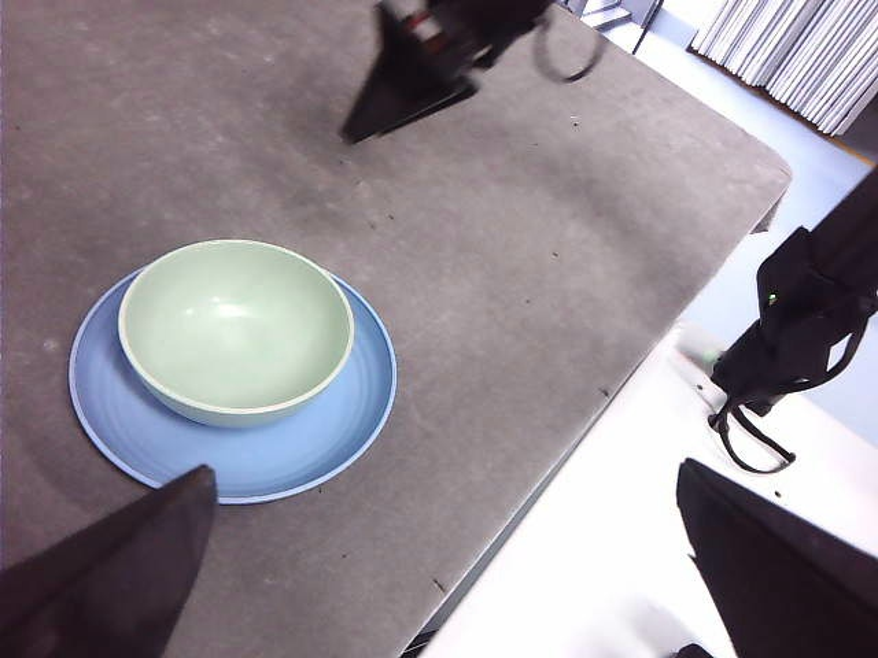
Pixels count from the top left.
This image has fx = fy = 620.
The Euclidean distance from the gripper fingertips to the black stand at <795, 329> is 445 millimeters.
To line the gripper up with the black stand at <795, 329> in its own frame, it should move 264 millimeters right and 97 millimeters down.
